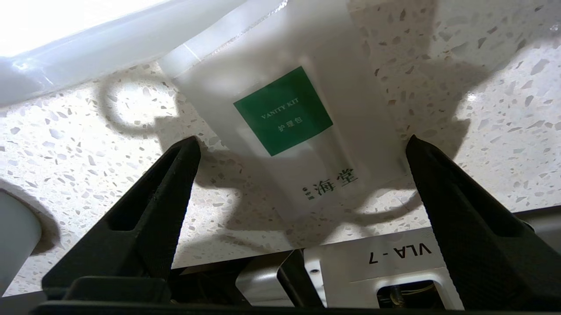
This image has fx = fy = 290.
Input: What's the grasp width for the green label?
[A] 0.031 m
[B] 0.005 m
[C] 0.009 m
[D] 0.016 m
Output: [A]
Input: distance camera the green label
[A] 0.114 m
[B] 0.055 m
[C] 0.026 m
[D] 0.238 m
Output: [A]
